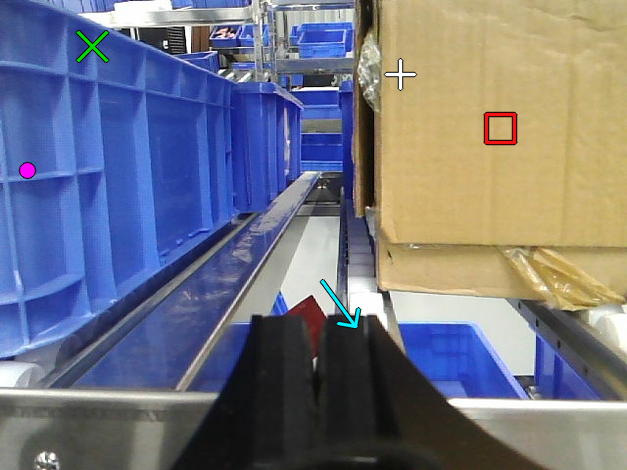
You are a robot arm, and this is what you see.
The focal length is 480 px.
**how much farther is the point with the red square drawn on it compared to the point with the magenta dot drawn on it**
about 0.052m

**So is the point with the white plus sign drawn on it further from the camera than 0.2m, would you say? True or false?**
true

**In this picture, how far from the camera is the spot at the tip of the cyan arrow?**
about 0.105m

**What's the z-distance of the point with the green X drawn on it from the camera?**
about 0.272m

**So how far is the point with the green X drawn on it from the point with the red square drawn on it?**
about 0.232m

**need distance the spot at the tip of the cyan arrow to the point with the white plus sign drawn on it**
about 0.208m

